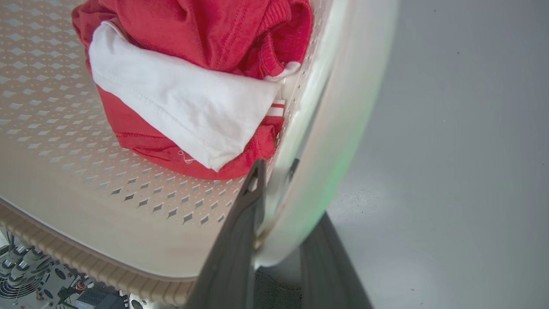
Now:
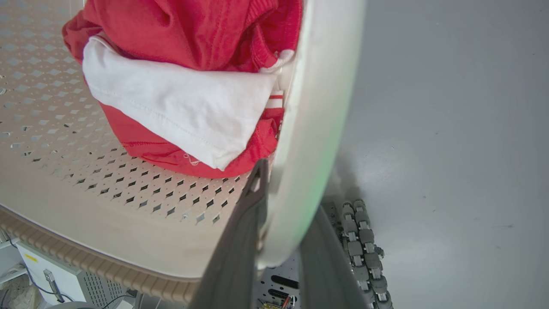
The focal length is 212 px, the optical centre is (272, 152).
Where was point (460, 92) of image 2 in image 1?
[466, 193]
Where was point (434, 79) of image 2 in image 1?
[440, 176]
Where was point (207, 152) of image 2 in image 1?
moved
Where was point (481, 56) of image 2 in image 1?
[493, 160]
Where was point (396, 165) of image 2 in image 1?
[389, 255]
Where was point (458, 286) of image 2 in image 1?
out of view
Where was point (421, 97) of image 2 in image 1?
[424, 193]
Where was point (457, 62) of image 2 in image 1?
[467, 162]
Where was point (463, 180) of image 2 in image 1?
[457, 280]
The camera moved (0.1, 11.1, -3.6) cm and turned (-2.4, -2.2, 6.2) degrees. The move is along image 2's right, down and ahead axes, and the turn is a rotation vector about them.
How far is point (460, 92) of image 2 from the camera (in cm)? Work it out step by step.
Match in image 1: (466, 193)
Lens distortion: too large to triangulate
Estimated depth ~ 32.5 cm
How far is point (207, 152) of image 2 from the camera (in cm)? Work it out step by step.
Match in image 1: it moved, so can't triangulate
Estimated depth ~ 15.9 cm
